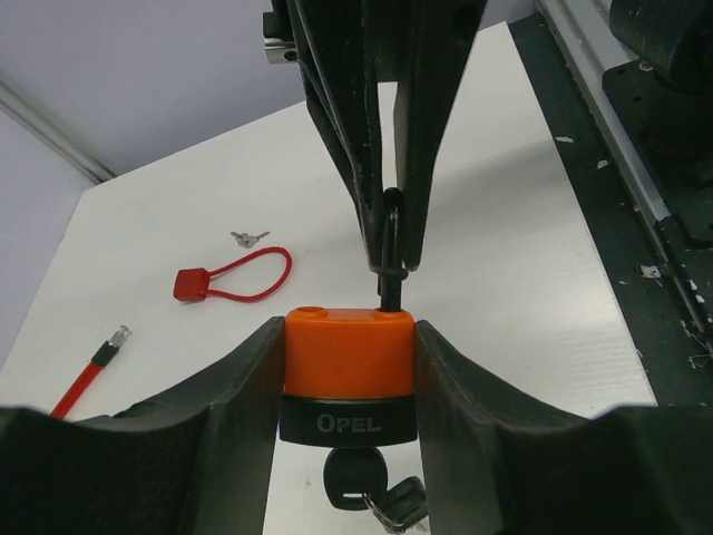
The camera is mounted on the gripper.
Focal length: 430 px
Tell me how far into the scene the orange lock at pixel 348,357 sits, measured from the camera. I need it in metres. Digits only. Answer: 0.133
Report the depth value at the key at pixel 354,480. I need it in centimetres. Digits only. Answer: 14.5
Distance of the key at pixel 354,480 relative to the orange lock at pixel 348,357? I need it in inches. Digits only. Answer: 1.8
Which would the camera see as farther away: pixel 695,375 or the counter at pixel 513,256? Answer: counter at pixel 513,256
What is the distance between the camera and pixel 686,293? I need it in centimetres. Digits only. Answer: 29.1
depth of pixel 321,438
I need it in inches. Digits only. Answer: 5.3
